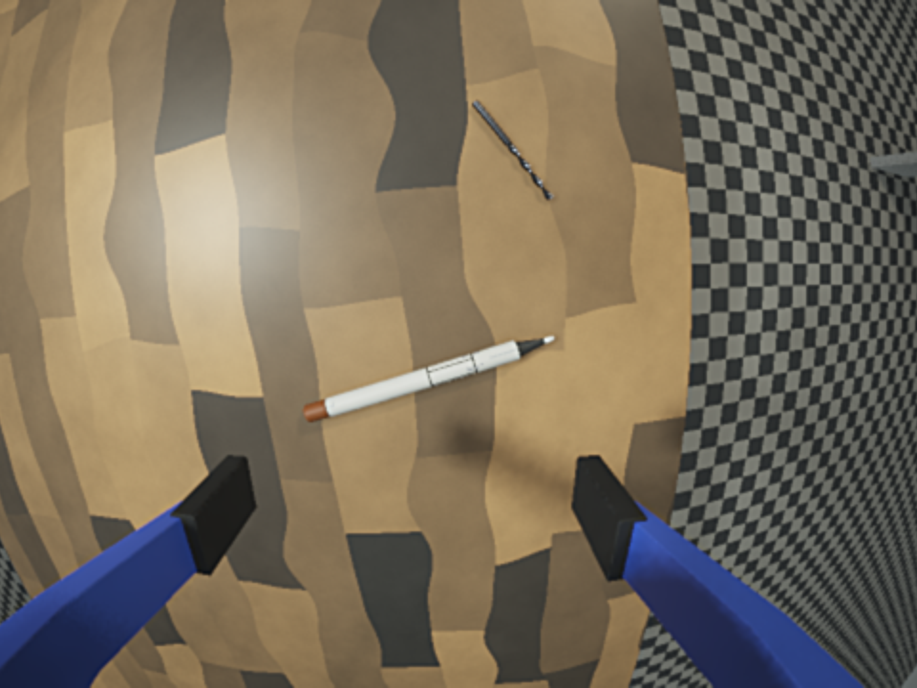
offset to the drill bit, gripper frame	46mm right / 127mm up / 108mm forward
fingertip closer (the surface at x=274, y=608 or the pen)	the pen
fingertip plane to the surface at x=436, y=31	109mm
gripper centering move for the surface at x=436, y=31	8mm right / 194mm up
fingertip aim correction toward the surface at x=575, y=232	82mm right / 83mm up
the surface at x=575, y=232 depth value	227mm
